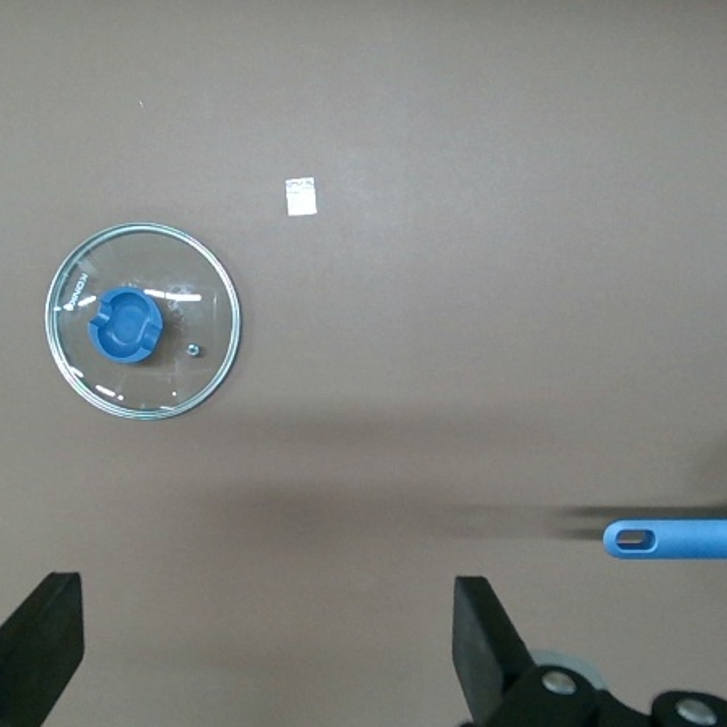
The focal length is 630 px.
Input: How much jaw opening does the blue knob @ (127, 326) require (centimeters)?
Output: I'd put it at 5.4 cm.
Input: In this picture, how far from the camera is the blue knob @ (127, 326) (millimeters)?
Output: I'd say 511 mm.
